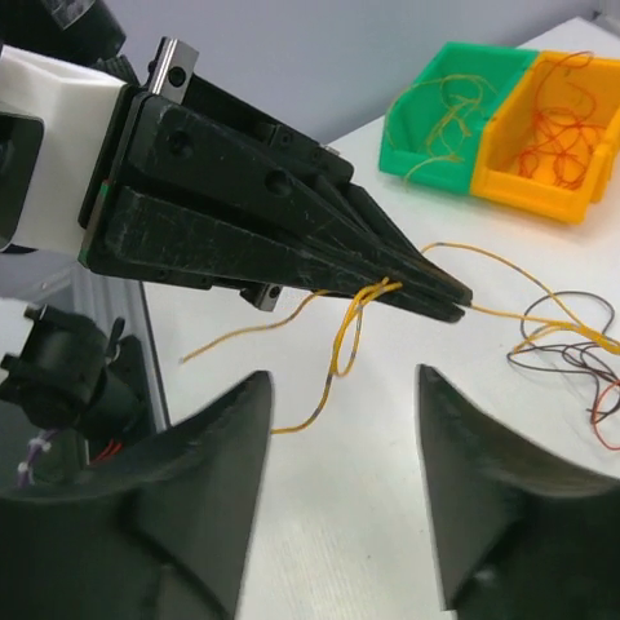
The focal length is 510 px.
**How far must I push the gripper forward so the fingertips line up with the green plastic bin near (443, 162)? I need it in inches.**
15.5 in

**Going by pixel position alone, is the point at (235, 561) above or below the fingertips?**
below

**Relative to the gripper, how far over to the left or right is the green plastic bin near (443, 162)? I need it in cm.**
9.5 cm to the right

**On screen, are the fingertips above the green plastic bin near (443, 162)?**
no

